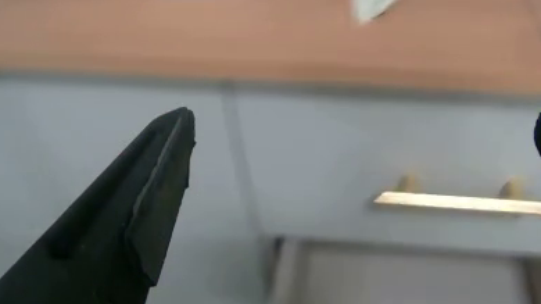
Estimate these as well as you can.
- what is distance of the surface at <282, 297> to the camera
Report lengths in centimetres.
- Approximately 48.4 cm.
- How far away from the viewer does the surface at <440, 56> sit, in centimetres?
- Approximately 29.9 cm.
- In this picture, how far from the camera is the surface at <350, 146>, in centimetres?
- Approximately 37.3 cm.
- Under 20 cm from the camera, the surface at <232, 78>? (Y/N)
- N.
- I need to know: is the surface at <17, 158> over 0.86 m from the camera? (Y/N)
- N.
